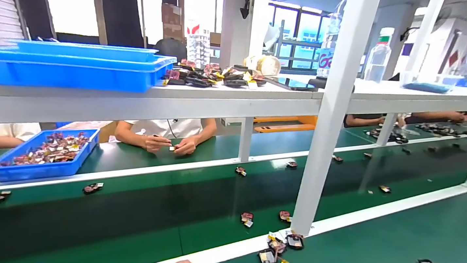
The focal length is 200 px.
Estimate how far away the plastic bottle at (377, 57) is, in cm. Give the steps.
Opposite edges: (388, 27), (370, 80)
Real span ~ 22.1 cm
Apparent span = sqrt((388 - 370)**2 + (80 - 27)**2) = 56 px
Distance from the camera = focal length * real span / apparent span = 200 * 22.1 / 56 = 78.9 cm
